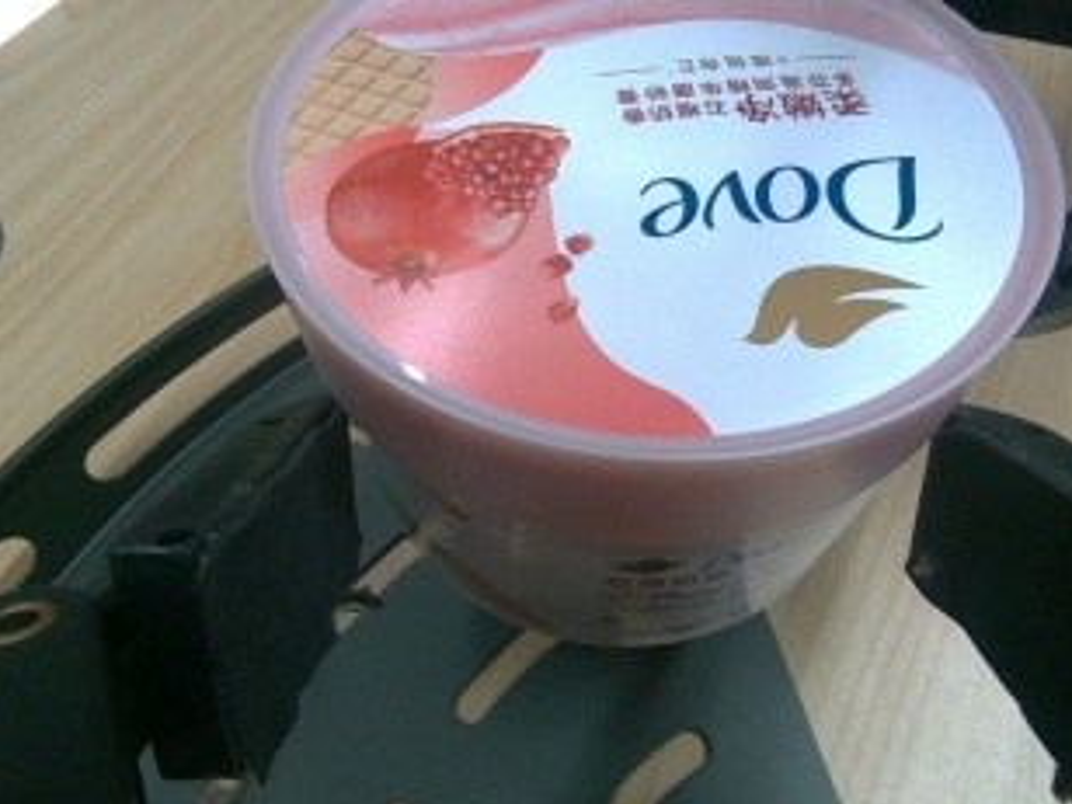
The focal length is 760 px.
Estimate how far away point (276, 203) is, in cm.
7.8
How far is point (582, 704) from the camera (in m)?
0.171
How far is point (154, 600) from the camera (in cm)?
6.5
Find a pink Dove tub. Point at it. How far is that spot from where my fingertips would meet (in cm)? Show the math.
Where the fingertips would meet: at (631, 468), depth ≈ 11.4 cm
Pink Dove tub: at (663, 280), depth ≈ 7.2 cm
Ahead = object depth - fingertip depth = 7.2 - 11.4 = -4.2 cm
Right of the fingertips ≈ -0.1 cm
Down from the fingertips ≈ -2.1 cm
Straight-line distance = √(ahead² + right² + down²) = √((-4.2)² + (-0.1)² + (-2.1)²) = 4.7 cm
